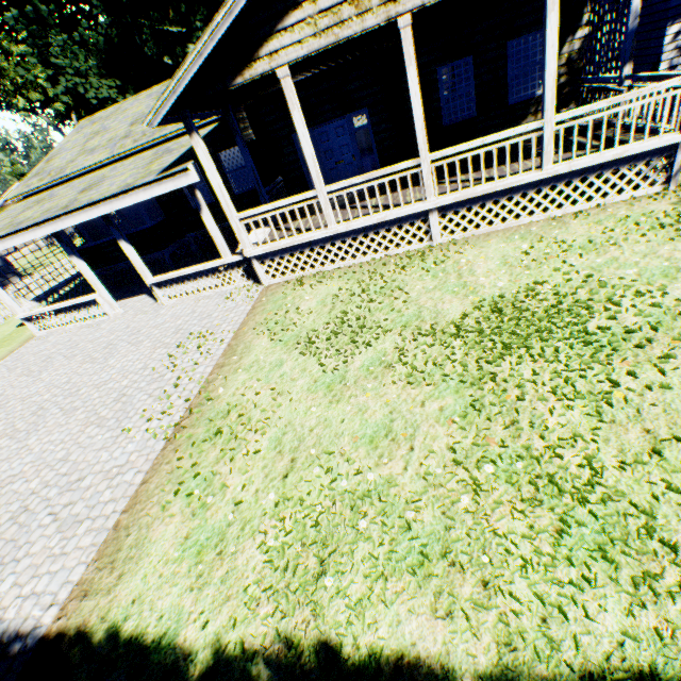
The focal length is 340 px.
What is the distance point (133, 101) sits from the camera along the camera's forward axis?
52.1ft

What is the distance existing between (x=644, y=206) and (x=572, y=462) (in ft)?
22.2

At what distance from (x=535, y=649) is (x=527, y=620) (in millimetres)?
186

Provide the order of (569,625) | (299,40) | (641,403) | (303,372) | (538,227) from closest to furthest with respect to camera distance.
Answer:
(569,625), (641,403), (303,372), (299,40), (538,227)

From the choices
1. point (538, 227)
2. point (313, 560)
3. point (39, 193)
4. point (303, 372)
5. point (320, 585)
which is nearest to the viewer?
point (320, 585)

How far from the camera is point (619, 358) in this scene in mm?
4316

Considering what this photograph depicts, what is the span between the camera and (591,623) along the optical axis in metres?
2.53

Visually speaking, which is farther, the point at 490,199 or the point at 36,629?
the point at 490,199

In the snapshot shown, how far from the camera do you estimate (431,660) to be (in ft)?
8.61

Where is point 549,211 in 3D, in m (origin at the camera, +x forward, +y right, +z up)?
(8.02, 4.93, 3.05)

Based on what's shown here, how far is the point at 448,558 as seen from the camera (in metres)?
3.13

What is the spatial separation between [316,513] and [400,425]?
1.50 meters

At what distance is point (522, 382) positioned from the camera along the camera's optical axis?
446 cm

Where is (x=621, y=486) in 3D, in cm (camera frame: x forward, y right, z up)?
(317, 262, -136)

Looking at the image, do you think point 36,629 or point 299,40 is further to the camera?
point 299,40

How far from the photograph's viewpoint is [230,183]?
1324 cm

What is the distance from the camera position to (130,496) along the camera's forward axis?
4938mm

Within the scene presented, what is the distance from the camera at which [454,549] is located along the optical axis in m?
3.17

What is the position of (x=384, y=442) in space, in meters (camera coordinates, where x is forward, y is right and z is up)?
(4.37, 0.57, -1.30)

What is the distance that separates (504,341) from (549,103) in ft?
17.3

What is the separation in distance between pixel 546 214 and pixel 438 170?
4023mm

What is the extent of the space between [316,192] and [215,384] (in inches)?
203

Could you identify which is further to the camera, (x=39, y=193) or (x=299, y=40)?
(x=39, y=193)
